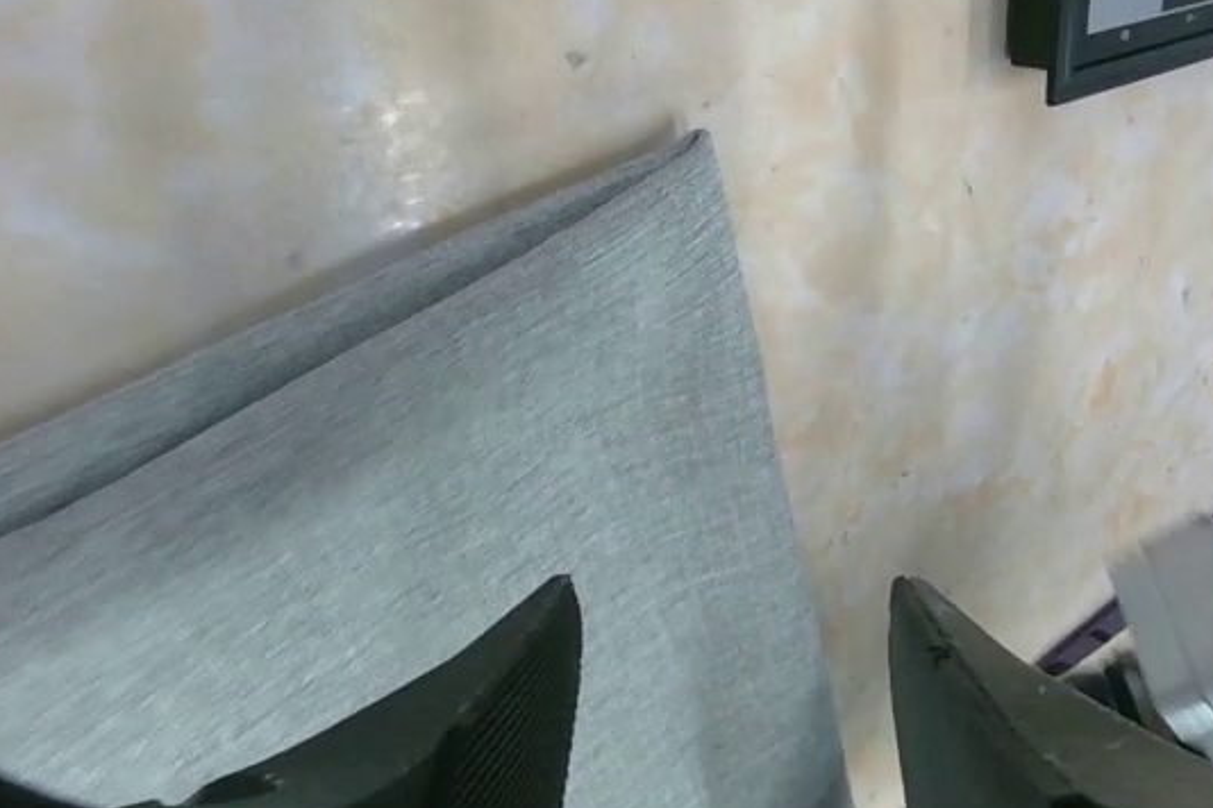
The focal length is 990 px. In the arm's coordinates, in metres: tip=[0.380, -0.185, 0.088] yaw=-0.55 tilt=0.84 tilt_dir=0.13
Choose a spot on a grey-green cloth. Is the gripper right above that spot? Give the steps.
Grey-green cloth: pixel (114, 607)
Where the gripper would land: (496, 467)
Gap right in the image ≈ -0.071 m
Gap up in the image ≈ -0.007 m
Image right, in the arm's axes = (cos(yaw), sin(yaw)) = (cos(-0.55), sin(-0.55)) = (0.853, -0.523)
Image up, in the arm's axes = (-sin(yaw), cos(yaw)) = (0.523, 0.853)
Move = gap right · image right + gap up · image up = -0.071 · (0.853, -0.523) + (-0.007) · (0.523, 0.853) = (-0.064, 0.031) m
Goal = tip + move = (0.380, -0.185) + (-0.064, 0.031) = (0.316, -0.154) m
Length of the move = √((-0.064)² + 0.031²) = 0.071 m
Lined up (within 0.02 m)? 0.071 ≥ 0.02, so no
